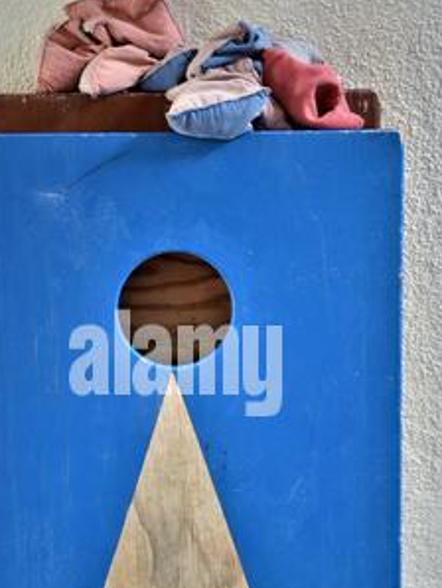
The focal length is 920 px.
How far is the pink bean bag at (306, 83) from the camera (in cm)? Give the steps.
Edge pixels: (264, 51), (362, 127)
Real size: about 15.2 cm
Apparent size = sqrt((362 - 264)^2 + (127 - 51)^2) = 124 px
Distance from the camera = focal length * real size / apparent size = 920 * 15.2 / 124 = 112.8 cm
